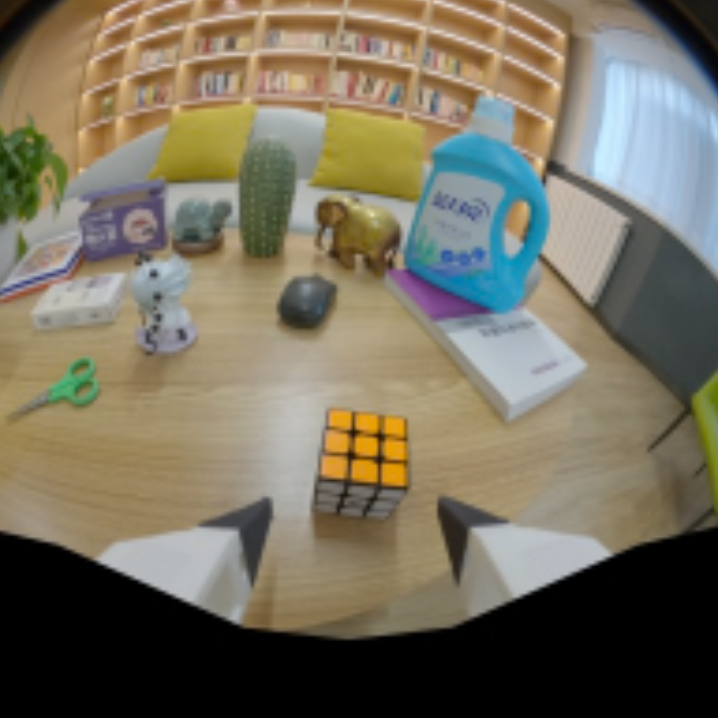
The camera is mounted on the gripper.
**Question:** The wooden table at (211, 450) closer than the white book at (514, 364)? Write 1 for yes and 0 for no.
**Answer:** 1

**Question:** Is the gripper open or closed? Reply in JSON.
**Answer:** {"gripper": "open"}

**Question:** Determine the distance from the white book at (514, 364) to the wooden table at (211, 450). Measure in m. Number only.
**Answer:** 0.312

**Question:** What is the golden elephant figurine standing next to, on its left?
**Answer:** a green cactus

**Question:** Could you estimate how far pixel (151, 110) is from the camera, in m? Number only.
**Answer:** 1.542

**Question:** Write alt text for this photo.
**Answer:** A robot gripper reaches toward a puzzle cube on a wooden table scattered with figurines, books, scissors and a blue bottle.

